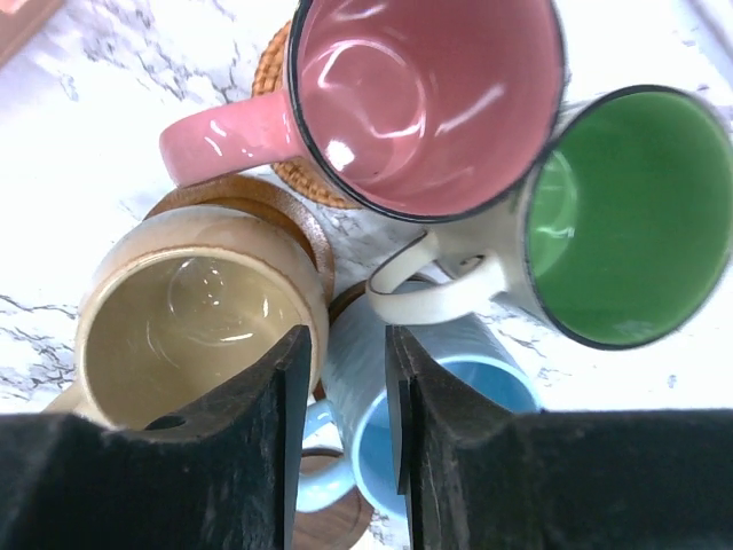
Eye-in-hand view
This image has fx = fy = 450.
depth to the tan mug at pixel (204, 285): 9 inches
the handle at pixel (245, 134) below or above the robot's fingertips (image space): above
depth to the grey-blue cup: 8 inches
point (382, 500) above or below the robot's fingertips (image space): below
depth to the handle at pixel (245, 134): 5 inches
